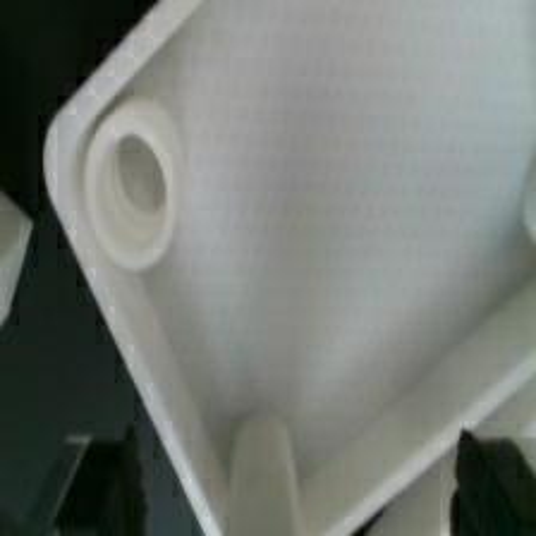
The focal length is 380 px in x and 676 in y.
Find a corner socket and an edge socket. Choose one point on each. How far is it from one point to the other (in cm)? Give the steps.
Corner socket: pixel (132, 192), depth ≈ 16.7 cm
Edge socket: pixel (264, 455), depth ≈ 18.1 cm
Difference in the image plane ≈ 9.0 cm
Depth difference = 18.1 - 16.7 = 1.4 cm
Distance = √(difference in the image plane² + depth difference²) = √(9.0² + 1.4²) = 9.1 cm
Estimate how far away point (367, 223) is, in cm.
18.0
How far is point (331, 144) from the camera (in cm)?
17.1
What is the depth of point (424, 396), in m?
0.194
